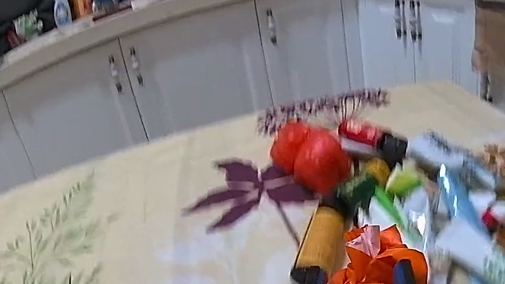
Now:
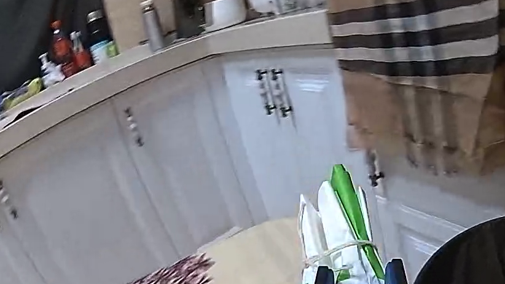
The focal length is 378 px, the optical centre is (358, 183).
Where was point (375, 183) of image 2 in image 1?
[486, 102]
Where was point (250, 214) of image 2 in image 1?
hidden
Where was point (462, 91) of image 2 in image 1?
out of view
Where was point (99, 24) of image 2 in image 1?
out of view
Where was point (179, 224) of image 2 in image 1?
hidden
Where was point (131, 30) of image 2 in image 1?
out of view
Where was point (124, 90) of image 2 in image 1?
out of view
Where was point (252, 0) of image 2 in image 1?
out of view
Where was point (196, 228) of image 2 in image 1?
hidden
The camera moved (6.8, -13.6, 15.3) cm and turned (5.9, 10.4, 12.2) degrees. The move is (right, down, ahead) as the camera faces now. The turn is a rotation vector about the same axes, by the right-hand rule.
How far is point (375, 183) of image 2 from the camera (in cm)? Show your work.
Match in image 1: (486, 102)
Lens distortion: too large to triangulate
Estimated depth ≈ 72.9 cm
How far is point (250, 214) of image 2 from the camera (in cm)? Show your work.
Match in image 1: hidden, so can't triangulate
Estimated depth ≈ 128.2 cm
